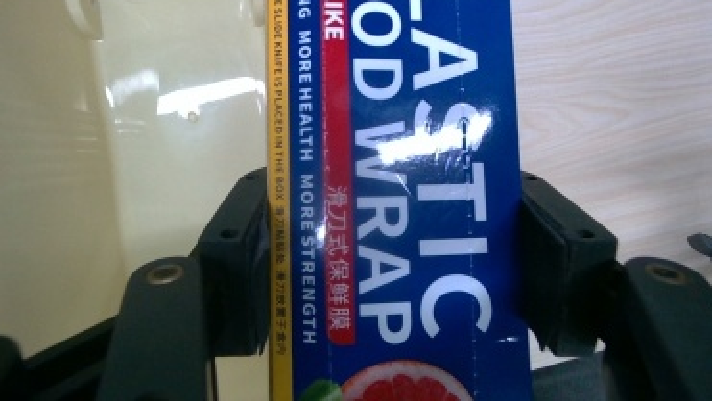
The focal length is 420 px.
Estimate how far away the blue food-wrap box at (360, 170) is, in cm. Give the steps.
Real size ≈ 5.3 cm
Edge pixels: (269, 171), (519, 169)
Size in pixels = sqrt((519 - 269)^2 + (171 - 169)^2) = 250 px
Depth = focal length * real size / size in pixels = 420 * 5.3 / 250 = 8.9 cm
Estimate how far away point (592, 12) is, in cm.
40.9
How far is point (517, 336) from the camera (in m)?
0.084
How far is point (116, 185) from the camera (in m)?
0.335
